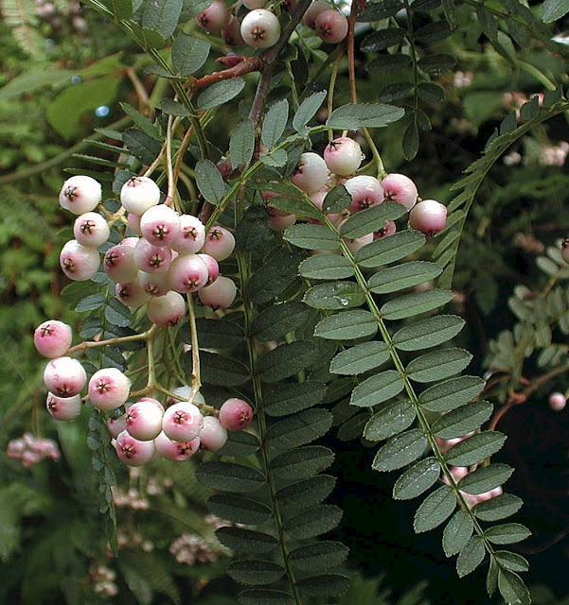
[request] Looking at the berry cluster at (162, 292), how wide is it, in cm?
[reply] 4.6cm
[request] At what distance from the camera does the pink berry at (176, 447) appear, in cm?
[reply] 28.2cm
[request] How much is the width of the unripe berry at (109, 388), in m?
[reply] 0.010m
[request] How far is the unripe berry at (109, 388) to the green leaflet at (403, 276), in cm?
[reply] 7.4cm
